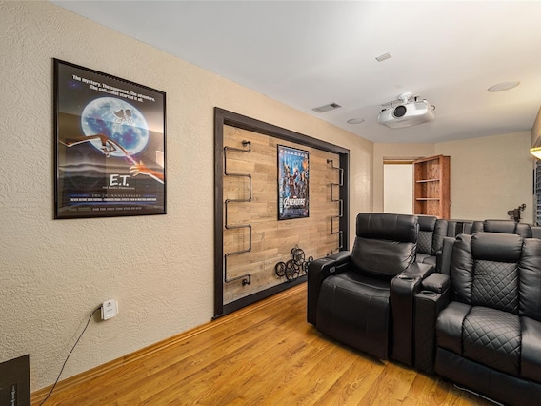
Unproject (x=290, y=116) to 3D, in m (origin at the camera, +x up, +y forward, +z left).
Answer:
(1.16, 3.58, -0.28)

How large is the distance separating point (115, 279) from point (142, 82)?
5.13ft

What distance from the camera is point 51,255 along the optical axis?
1.78 m

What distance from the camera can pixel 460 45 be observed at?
6.89ft

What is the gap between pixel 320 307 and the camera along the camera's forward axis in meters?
2.39

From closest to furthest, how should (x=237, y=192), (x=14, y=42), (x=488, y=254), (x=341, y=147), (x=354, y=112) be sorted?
(x=14, y=42) < (x=488, y=254) < (x=237, y=192) < (x=354, y=112) < (x=341, y=147)

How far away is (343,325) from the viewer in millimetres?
2211

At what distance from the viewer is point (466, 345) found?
1.64 metres

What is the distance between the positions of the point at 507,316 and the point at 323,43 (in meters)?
2.36

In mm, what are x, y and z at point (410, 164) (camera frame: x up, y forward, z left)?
(945, 6457, -3460)

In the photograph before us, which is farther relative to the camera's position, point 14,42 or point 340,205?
point 340,205

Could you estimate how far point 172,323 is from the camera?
2411mm

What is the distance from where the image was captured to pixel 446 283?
2.02 metres

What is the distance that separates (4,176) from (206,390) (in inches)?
71.5

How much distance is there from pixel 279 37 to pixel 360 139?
3.56 metres

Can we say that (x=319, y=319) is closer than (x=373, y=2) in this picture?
No

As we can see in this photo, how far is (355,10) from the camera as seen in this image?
1.72 meters

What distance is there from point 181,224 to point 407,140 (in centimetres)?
498

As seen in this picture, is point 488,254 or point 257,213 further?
point 257,213

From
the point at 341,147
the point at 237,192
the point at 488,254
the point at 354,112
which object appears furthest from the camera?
the point at 341,147

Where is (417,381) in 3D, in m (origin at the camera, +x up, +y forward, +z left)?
(-1.23, 1.82, -1.02)

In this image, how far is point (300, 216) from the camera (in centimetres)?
391

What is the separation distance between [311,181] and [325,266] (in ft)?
6.15
